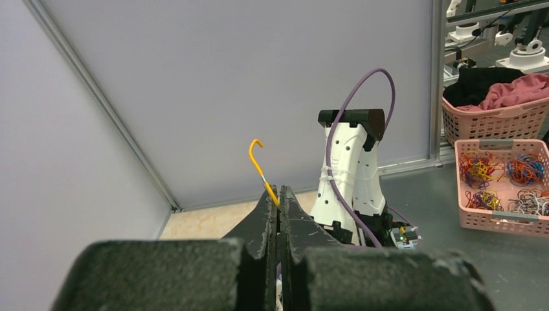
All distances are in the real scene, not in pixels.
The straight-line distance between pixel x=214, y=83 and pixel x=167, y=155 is 36.4 cm.
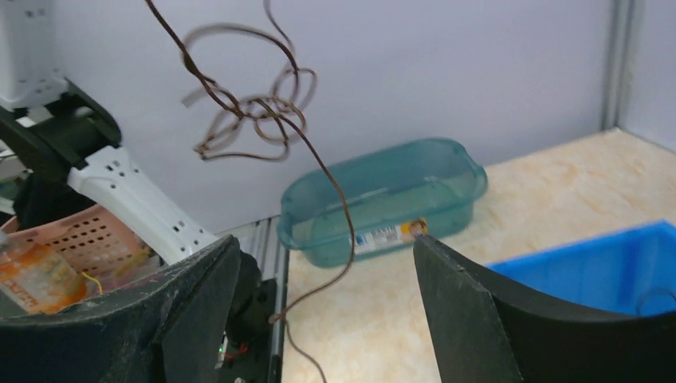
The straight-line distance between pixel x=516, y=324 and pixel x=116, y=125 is 49.2 cm.
